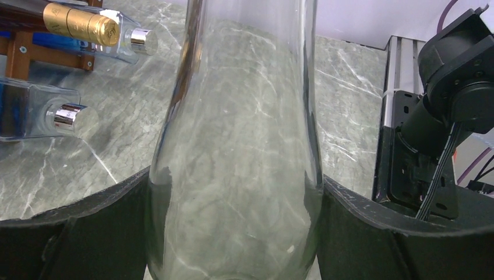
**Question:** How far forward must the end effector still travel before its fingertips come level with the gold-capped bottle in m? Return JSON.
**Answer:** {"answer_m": 0.161}

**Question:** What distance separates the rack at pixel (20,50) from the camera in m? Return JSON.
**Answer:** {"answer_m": 0.300}

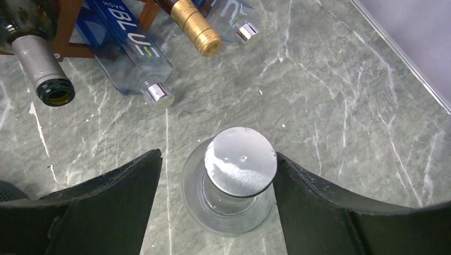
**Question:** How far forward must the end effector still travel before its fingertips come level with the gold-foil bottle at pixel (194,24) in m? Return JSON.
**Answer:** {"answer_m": 0.166}

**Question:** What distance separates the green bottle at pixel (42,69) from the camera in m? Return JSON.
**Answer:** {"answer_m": 0.204}

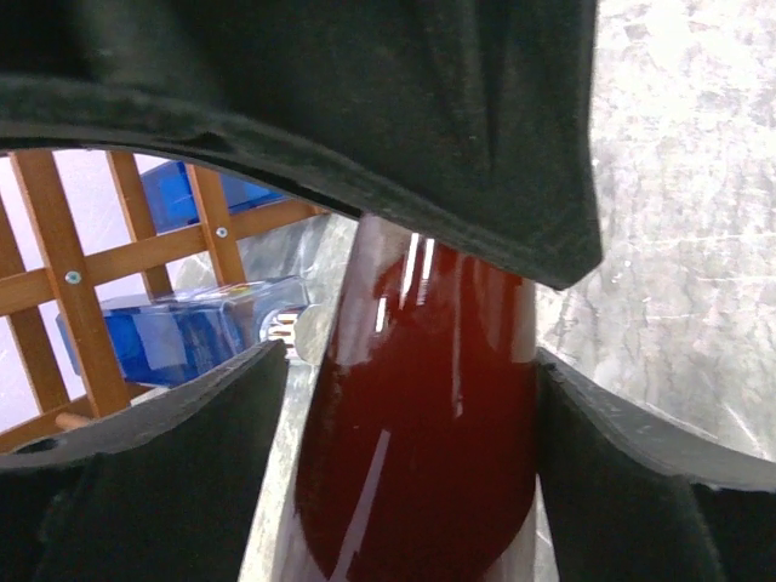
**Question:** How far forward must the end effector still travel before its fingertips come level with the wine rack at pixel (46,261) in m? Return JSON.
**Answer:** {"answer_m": 0.122}

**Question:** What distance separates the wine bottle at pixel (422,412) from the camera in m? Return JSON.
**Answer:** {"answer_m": 0.108}

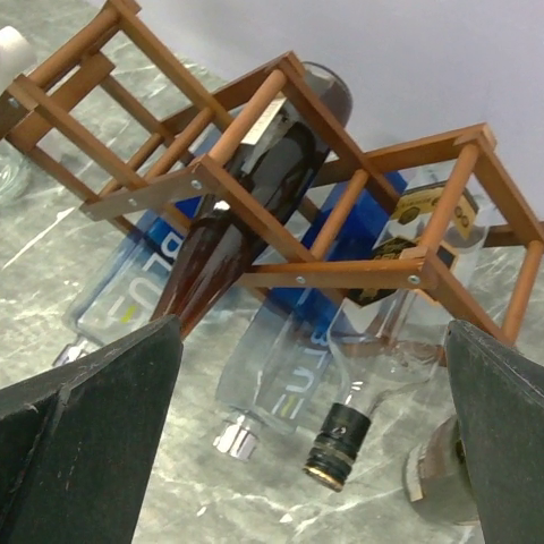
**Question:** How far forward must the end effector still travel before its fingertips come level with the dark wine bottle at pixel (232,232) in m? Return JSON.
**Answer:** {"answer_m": 0.191}

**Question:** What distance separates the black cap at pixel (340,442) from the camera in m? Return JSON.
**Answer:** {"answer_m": 0.313}

